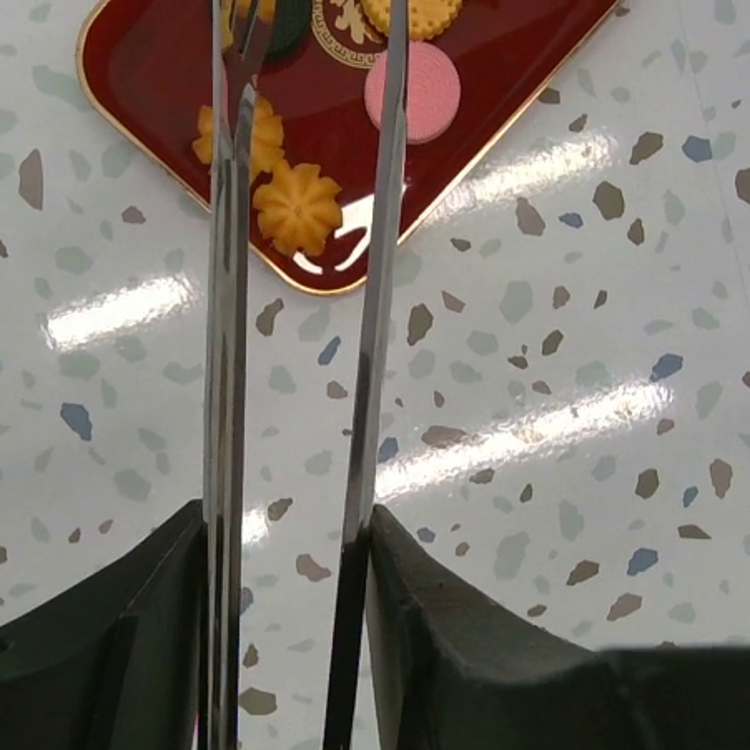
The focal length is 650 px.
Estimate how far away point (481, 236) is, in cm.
31.6
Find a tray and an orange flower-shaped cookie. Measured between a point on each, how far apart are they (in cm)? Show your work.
Tray: at (143, 70), depth ≈ 30.0 cm
Orange flower-shaped cookie: at (300, 208), depth ≈ 29.7 cm
Offset in the image plane ≈ 9.8 cm
Depth offset = 30.0 − 29.7 = 0.3 cm
Straight-line distance = √(offset in the image plane² + depth offset²) = √(9.8² + 0.3²) = 9.8 cm
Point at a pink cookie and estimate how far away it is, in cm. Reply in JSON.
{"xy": [433, 74], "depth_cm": 29.6}
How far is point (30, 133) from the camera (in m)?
0.303
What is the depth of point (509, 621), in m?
0.082
